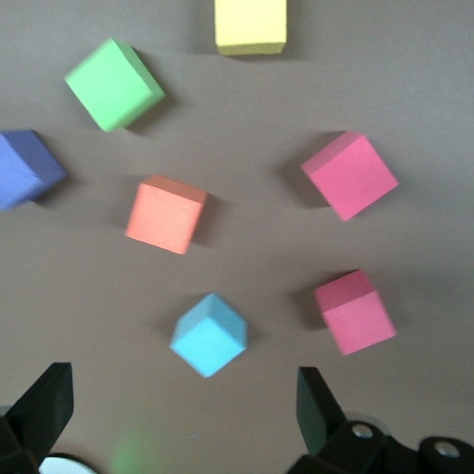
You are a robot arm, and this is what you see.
Relative to the green block at x=113, y=84, is the gripper positioned on the left or the right in this image? -> right
Looking at this image, which object is farther from the gripper's fingertips: the red block at x=168, y=204 or the yellow block at x=251, y=27? -> yellow block
Which way — left or right — should the gripper slide to avoid the purple block at x=14, y=167? -> right
Which way does the yellow block at x=251, y=27 have to go in the picture to reach the purple block at x=14, y=167? Up or down? -> down
